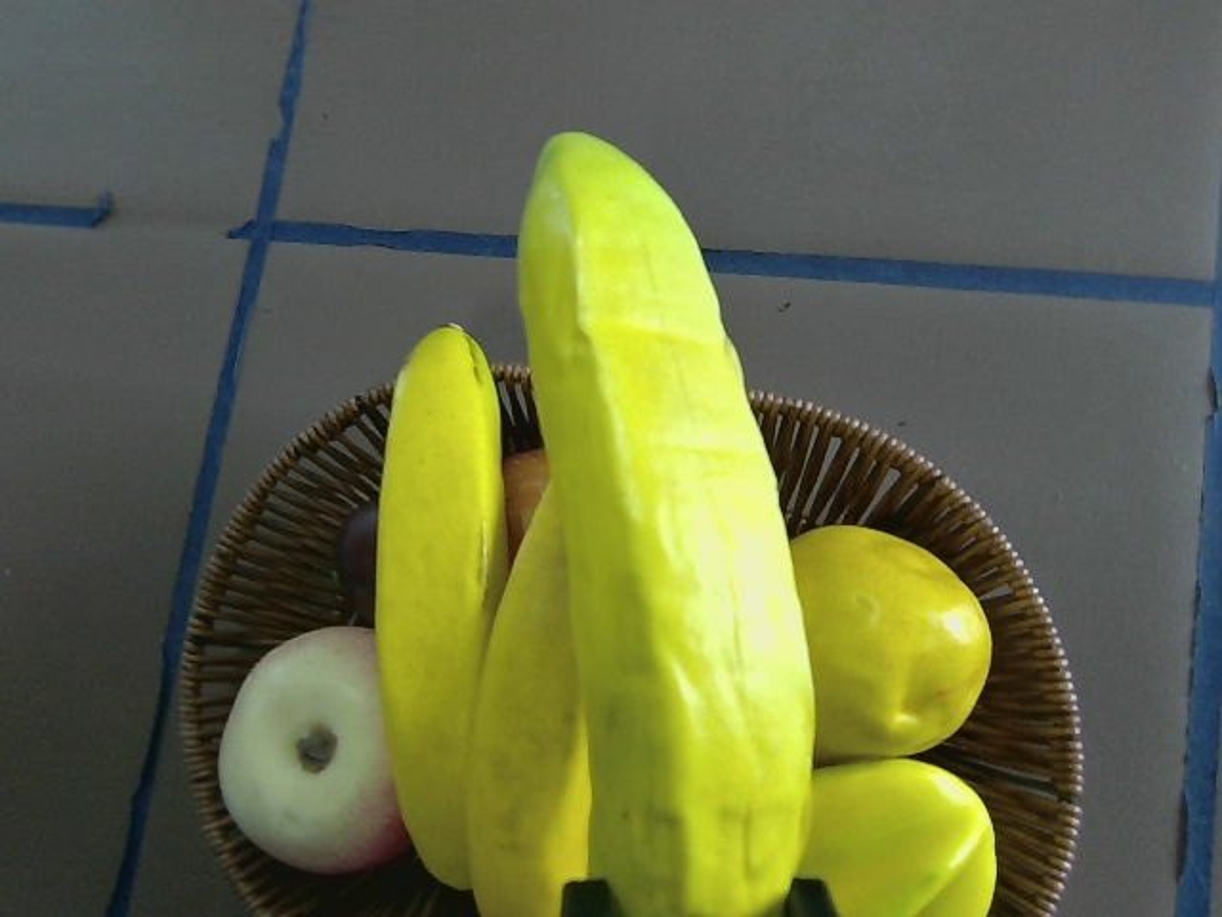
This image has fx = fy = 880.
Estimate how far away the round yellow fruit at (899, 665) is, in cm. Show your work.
Physical span ≈ 6.5 cm
Edges: (883, 534), (910, 752)
Span in the image = sqrt((910 - 883)^2 + (752 - 534)^2) = 220 px
Depth = focal length * physical span / span in the image = 880 * 6.5 / 220 = 26.0 cm
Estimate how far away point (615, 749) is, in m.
0.13
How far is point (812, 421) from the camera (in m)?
0.30
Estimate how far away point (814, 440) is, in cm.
31.1
